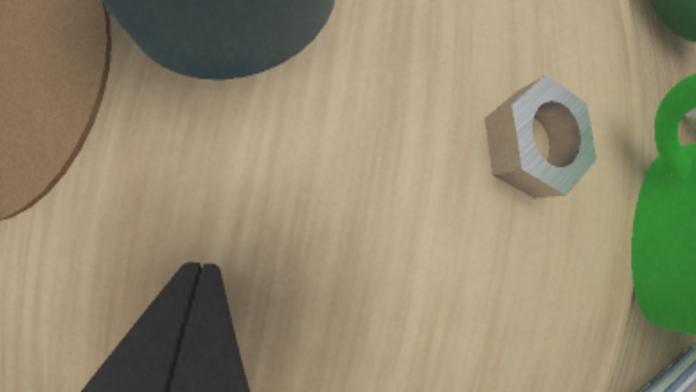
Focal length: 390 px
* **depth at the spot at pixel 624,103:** 13.2 cm
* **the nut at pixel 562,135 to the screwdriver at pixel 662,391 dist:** 12.8 cm
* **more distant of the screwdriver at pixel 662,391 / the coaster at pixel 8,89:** the screwdriver
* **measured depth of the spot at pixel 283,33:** 8.9 cm
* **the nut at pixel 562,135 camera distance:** 11.5 cm
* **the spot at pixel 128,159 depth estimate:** 10.0 cm
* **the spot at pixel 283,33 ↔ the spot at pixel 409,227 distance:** 6.5 cm
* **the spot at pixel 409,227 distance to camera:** 11.3 cm
